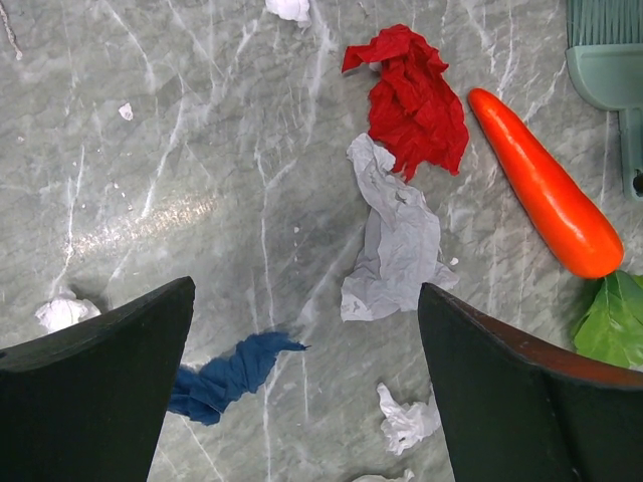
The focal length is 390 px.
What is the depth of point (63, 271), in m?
0.249
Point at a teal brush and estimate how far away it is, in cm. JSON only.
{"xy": [604, 54], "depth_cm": 32.3}
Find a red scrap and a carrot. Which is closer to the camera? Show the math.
Red scrap: pixel (416, 117), depth: about 26.2 cm
Carrot: pixel (579, 235), depth: about 29.1 cm
Compare the depths: 26.2 < 29.1
Closer to the camera: red scrap
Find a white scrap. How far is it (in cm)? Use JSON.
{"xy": [407, 424], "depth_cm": 27.8}
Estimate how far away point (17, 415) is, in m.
0.064
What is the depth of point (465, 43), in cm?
30.2
